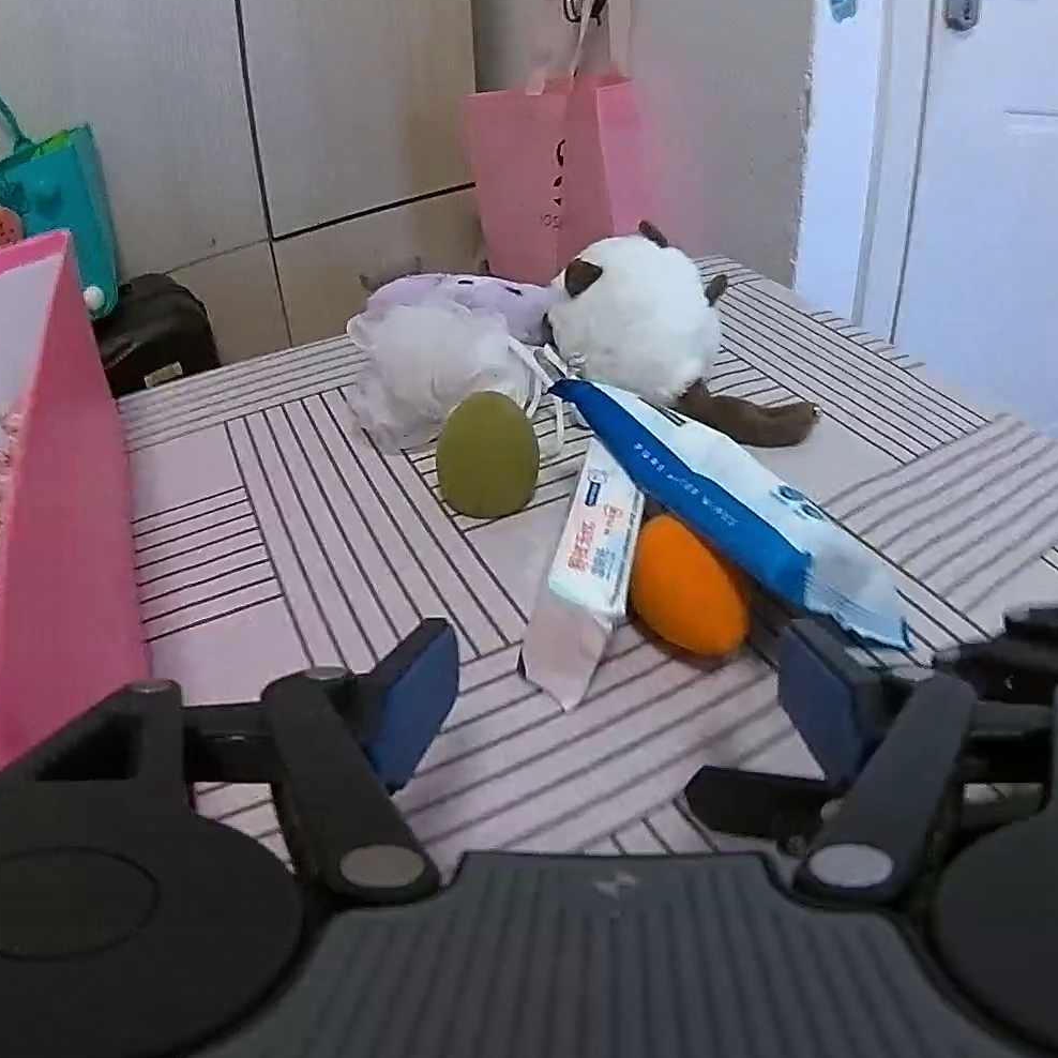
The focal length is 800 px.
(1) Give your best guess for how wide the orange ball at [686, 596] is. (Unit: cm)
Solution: 4.3 centimeters
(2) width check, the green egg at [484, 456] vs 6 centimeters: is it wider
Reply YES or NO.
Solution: NO
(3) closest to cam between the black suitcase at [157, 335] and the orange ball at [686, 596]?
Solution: The orange ball
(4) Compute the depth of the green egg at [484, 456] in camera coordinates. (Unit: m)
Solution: 0.292 meters
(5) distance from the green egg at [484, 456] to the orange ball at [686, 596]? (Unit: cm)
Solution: 10.0 centimeters
